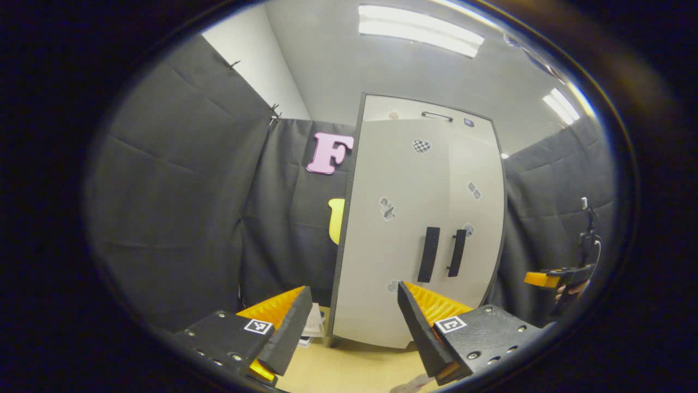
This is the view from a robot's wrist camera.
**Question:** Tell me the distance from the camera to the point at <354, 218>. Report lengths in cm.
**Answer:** 48.0 cm

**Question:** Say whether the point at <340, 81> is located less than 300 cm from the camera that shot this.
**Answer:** yes

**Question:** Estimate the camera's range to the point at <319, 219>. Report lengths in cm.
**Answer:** 101.8 cm

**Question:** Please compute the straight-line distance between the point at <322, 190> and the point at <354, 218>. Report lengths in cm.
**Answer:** 63.6 cm

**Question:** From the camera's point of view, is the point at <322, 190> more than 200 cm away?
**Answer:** no

